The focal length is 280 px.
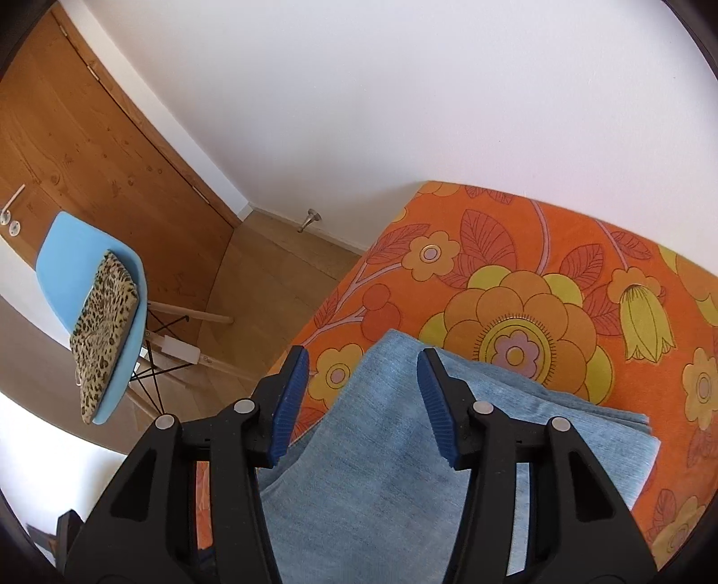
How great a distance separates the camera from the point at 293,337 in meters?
0.799

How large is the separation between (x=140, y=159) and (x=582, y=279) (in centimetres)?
142.4

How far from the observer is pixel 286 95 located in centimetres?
38.0

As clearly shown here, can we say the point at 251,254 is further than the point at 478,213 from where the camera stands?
Yes

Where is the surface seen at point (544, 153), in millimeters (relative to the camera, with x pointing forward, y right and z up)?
(201, 176, 125)

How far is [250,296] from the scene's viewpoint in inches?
39.13

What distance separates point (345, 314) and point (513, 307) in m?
0.166

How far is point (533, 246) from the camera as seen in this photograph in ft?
0.736

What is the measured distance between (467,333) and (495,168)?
18.6cm

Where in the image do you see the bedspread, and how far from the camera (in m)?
[539,279], 0.206 m

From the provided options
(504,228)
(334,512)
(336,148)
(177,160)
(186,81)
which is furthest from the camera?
(177,160)

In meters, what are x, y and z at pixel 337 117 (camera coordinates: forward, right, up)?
(0.364, -0.035, 0.252)

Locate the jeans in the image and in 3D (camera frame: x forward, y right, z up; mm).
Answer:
[386,440], at (148, 16, -94)

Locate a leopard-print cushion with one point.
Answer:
(106, 324)

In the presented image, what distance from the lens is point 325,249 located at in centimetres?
93.1

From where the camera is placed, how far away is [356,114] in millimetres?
335

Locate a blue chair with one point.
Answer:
(76, 252)

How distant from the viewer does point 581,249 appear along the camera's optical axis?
0.195 m

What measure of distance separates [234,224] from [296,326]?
82.9 cm

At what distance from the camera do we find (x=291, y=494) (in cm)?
15.4

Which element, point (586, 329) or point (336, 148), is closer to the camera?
point (586, 329)
